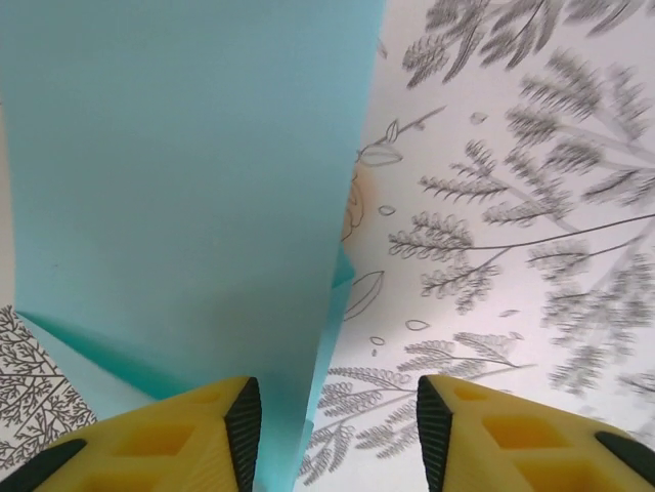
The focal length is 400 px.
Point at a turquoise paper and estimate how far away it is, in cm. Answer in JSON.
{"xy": [182, 133], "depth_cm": 11.3}
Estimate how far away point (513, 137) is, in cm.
11.7
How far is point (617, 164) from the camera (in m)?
0.12
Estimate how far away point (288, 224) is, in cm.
11.8
